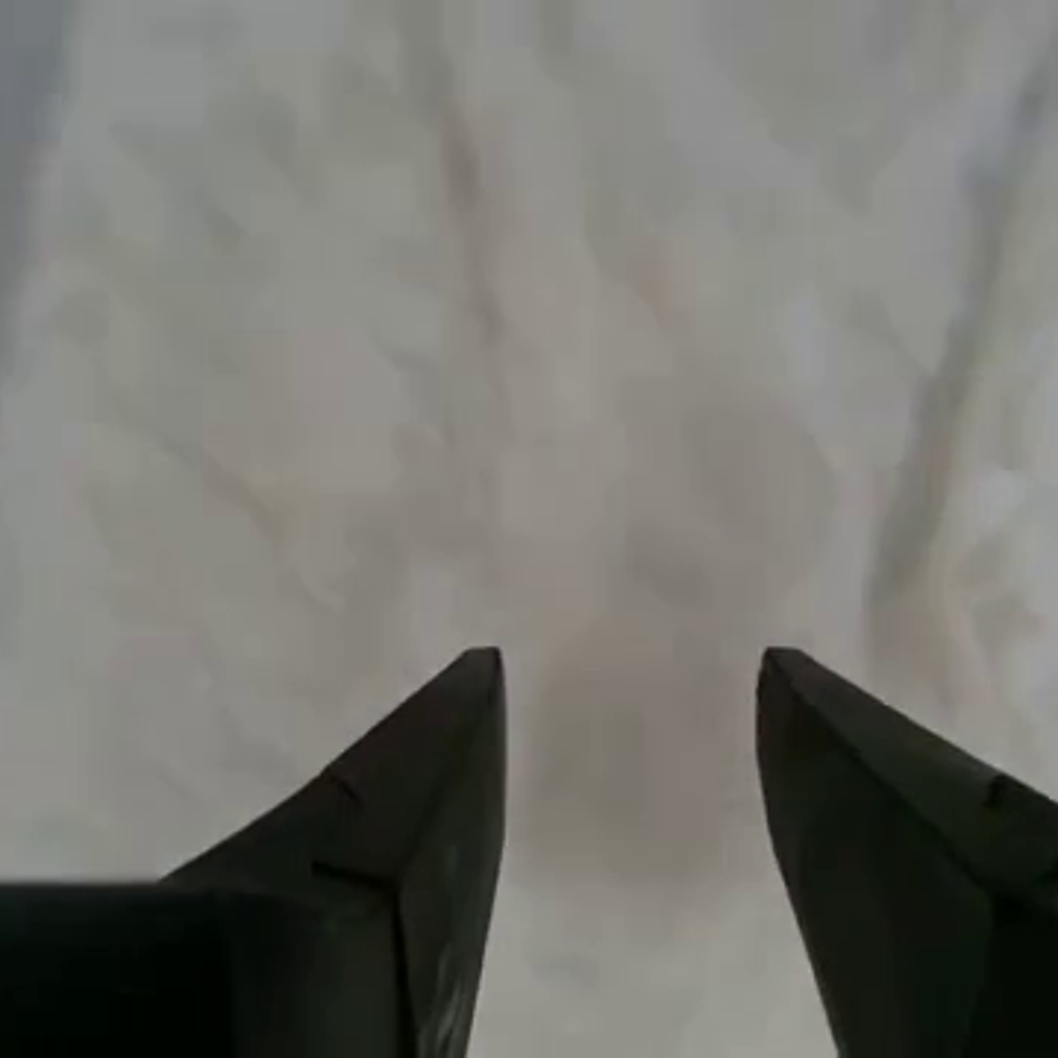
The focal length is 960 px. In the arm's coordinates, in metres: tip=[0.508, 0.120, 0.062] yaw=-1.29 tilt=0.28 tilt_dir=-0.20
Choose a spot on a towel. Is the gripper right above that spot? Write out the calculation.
Towel: pixel (768, 354)
Spot straight below the gripper: (561, 613)
Error right in the picture: about 0.033 m
Error up in the picture: about 0.042 m
Picture right, in the arm's axes = (cos(yaw), sin(yaw)) = (cos(-1.29), sin(-1.29)) = (0.277, -0.961)
Picture up, in the arm's axes = (-sin(yaw), cos(yaw)) = (0.961, 0.277)
Move = error right * picture right + error up * picture up = 0.033 * (0.277, -0.961) + 0.042 * (0.961, 0.277) = (0.050, -0.020) m
Goal = tip + move = (0.508, 0.120) + (0.050, -0.020) = (0.558, 0.100) m
Distance to move = sqrt(0.050^2 + (-0.020)^2) = 0.054 m
Lined up (within 0.02 m)? 0.054 >= 0.02, so no
